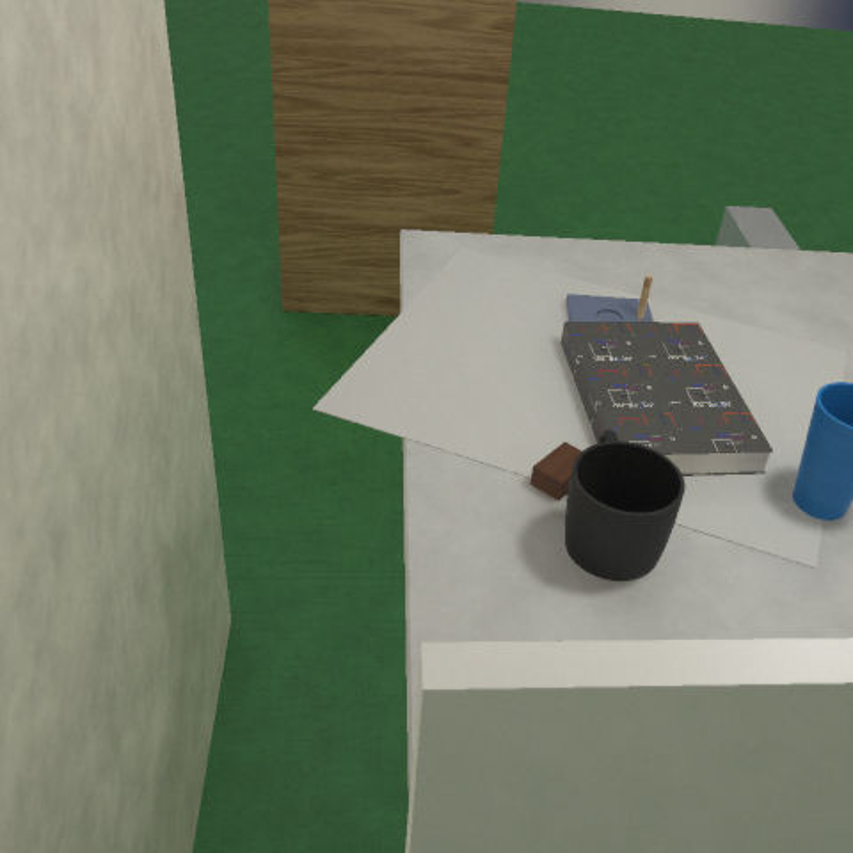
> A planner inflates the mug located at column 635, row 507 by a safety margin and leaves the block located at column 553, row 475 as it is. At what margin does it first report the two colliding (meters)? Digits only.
0.009
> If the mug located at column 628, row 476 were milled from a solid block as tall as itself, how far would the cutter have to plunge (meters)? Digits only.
0.072
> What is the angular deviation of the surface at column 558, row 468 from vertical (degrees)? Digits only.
89
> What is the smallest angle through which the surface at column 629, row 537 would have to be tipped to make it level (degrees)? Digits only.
89
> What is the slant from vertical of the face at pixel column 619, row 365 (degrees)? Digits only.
90
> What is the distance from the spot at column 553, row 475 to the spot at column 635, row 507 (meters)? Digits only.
0.074
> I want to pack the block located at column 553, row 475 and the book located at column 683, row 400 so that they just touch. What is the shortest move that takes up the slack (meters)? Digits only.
0.018
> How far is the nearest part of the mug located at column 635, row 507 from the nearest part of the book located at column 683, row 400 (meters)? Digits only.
0.010
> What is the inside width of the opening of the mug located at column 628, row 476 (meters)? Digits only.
0.082
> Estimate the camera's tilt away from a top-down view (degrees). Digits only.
52
